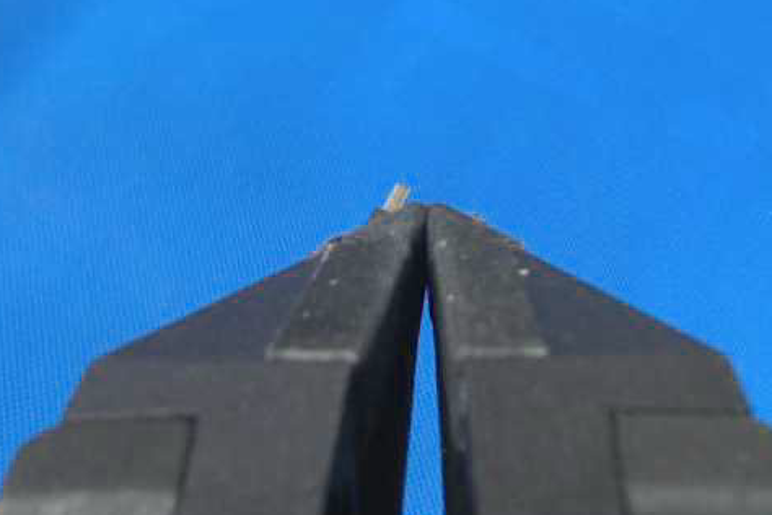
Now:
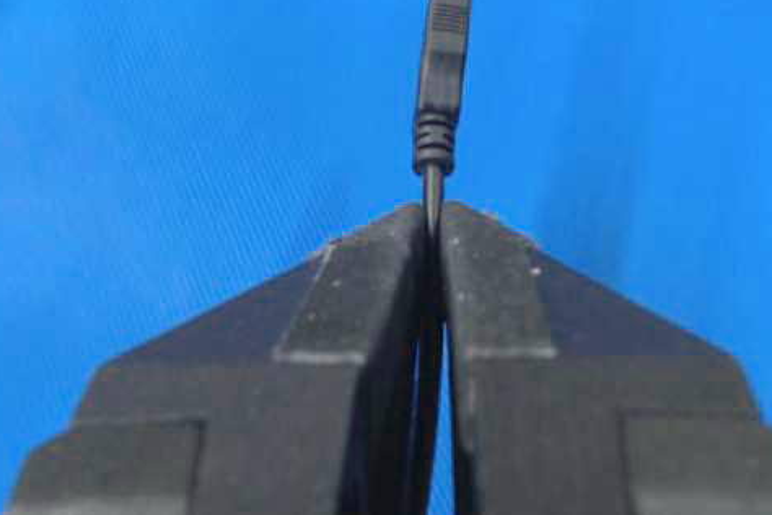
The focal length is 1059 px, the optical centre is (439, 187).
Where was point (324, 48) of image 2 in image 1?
[318, 140]
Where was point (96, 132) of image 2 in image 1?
[122, 165]
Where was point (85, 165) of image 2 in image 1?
[107, 188]
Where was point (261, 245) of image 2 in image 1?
[235, 282]
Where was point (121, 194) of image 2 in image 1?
[131, 218]
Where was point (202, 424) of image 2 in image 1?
on the gripper
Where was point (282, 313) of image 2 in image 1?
on the gripper
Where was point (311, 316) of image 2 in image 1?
on the gripper
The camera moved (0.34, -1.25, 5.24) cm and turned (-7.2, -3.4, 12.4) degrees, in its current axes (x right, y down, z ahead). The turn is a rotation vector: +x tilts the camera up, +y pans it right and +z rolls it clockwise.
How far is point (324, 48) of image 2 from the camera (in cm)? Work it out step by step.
Same point in image 1: (318, 140)
Lens distortion: small
Corrected for the turn = (318, 140) rotated by (7.2, 3.4, -12.4) degrees = (358, 27)
Shift in x = 358 - 324 = 34 px
Pixels from centre = 358 - 439 = -81 px
Depth = (focal length * move right - pixels from centre * move ahead) / shift = (1059 * 0.34 - (-81) * 5.24) / 34 = (360.06 - (-424.44)) / 34 = 784.5 / 34 = 23.1 cm
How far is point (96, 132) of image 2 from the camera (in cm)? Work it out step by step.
Same point in image 1: (122, 165)
Lens distortion: small
Corrected for the turn = (122, 165) rotated by (7.2, 3.4, -12.4) degrees = (175, 95)
Shift in x = 175 - 96 = 79 px
Pixels from centre = 175 - 439 = -264 px
Depth = (focal length * move right - pixels from centre * move ahead) / shift = (1059 * 0.34 - (-264) * 5.24) / 79 = (360.06 - (-1383.36)) / 79 = 1743.42 / 79 = 22.1 cm
